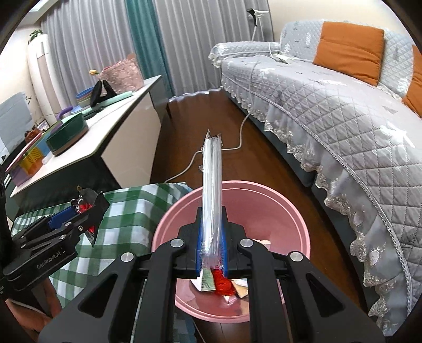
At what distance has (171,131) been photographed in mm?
1162

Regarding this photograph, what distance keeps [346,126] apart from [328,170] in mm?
139

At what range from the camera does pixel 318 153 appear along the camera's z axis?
15.38 inches

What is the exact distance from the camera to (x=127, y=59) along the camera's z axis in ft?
1.844

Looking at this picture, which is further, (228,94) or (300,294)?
(228,94)

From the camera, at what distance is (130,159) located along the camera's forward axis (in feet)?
1.290

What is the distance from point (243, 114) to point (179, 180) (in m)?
0.763

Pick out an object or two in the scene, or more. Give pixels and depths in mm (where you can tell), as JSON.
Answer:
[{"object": "white cable", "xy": [240, 139]}, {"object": "long grey quilted sofa", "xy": [329, 106], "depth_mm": 291}, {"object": "pink bin", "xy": [277, 211], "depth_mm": 278}]

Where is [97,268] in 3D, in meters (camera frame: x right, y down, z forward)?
(-0.177, 0.148, 0.173)

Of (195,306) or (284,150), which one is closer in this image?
(195,306)

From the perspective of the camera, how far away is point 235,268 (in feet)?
0.209

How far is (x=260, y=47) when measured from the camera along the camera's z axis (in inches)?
45.49

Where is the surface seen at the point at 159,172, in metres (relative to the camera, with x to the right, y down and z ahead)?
(-0.268, -0.006, 0.815)

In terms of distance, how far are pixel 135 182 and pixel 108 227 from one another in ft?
0.614

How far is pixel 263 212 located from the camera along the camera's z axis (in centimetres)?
31.1

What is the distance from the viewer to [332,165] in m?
0.336

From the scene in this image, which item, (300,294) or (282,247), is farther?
(282,247)

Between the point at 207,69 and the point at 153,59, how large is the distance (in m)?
0.667
